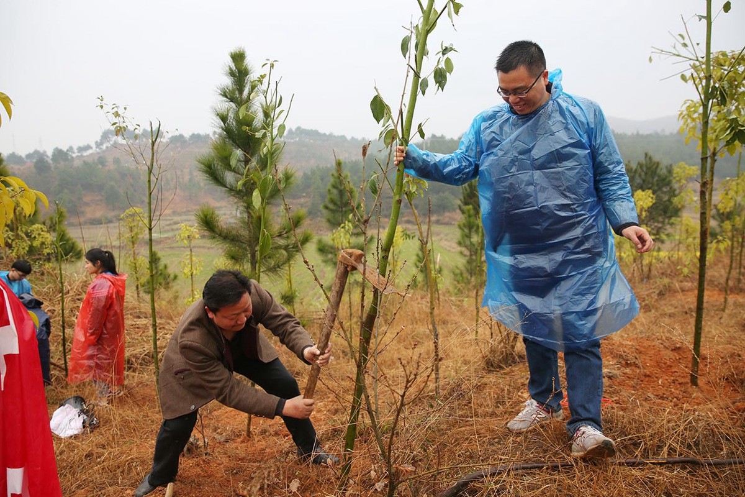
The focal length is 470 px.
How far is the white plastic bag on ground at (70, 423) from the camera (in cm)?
351.1
